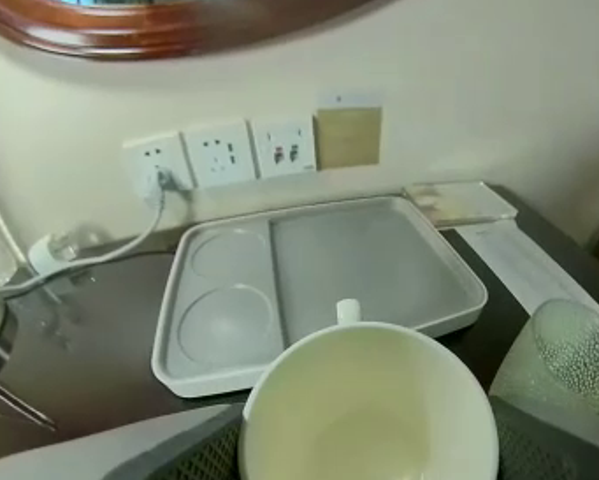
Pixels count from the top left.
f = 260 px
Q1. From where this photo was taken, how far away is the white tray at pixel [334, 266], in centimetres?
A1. roughly 29.7 cm

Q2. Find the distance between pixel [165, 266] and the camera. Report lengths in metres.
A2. roughly 0.360 m

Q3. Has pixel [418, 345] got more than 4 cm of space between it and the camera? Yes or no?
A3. yes

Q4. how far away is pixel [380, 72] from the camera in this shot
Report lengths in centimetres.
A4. roughly 35.2 cm

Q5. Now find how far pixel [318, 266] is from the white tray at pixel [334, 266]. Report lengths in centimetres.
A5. roughly 1.8 cm

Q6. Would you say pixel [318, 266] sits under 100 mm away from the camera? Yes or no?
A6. no

